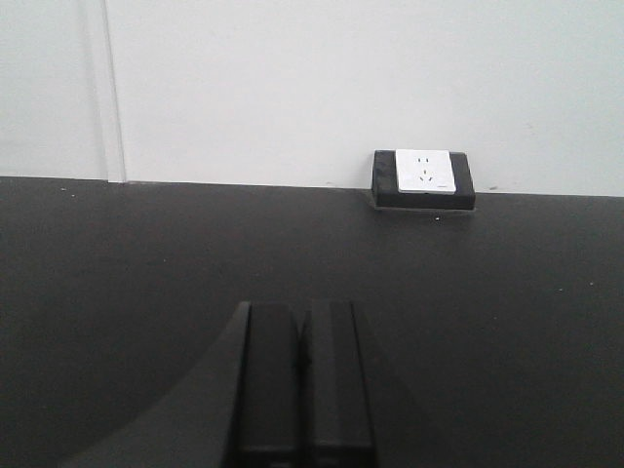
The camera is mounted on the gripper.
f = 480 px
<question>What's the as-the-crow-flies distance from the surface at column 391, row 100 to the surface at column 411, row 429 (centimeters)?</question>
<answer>72.6 cm.</answer>
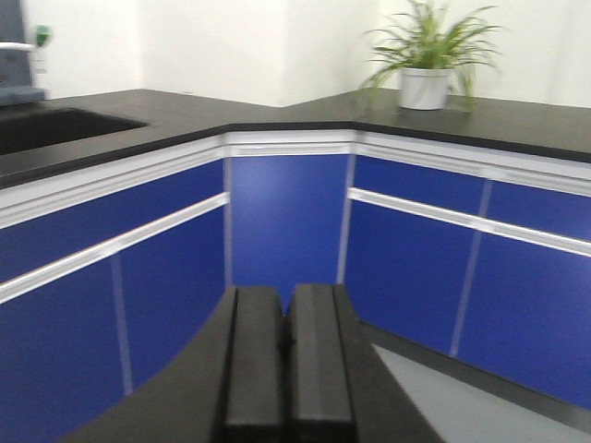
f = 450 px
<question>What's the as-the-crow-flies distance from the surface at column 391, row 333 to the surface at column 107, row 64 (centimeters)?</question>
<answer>134.9 cm.</answer>
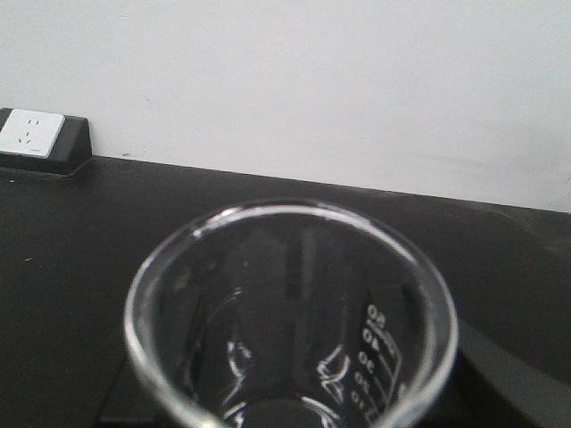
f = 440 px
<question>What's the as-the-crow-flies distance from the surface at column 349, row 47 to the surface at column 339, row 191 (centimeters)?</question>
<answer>22.9 cm.</answer>
